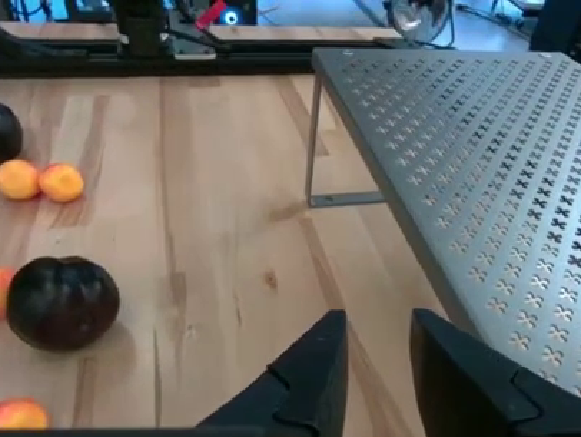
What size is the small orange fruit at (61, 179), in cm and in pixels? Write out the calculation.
True span ≈ 3.1 cm
Opposite edges: (61, 164), (61, 201)
Span in pixels = 201 - 164 = 37 px
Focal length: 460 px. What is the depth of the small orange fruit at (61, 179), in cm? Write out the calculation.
Depth = focal length × true span / span in pixels = 460 × 3.1 / 37 = 38.5 cm
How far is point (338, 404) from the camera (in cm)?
8.1
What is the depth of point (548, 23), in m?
3.22
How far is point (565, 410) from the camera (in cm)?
6.1
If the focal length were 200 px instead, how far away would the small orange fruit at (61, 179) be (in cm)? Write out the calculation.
Depth = focal length × true span / span in pixels = 200 × 3.1 / 37 = 16.8 cm
